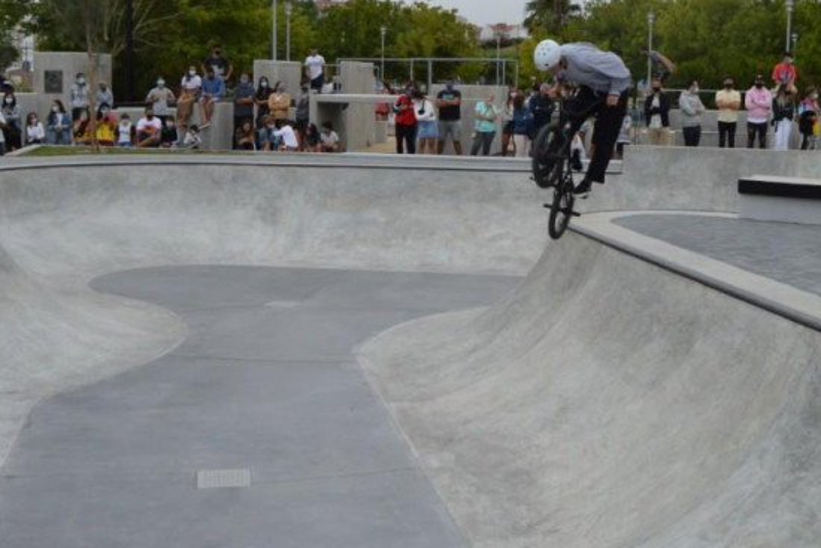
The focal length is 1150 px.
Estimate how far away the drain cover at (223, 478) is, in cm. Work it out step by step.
Endpoints: (195, 479), (252, 477)
Physical size: about 37.1 cm
Size in pixels = sqrt((252 - 195)^2 + (479 - 477)^2) = 57 px
Distance = focal length * physical size / size in pixels = 1150 * 37.1 / 57 = 748.5 cm
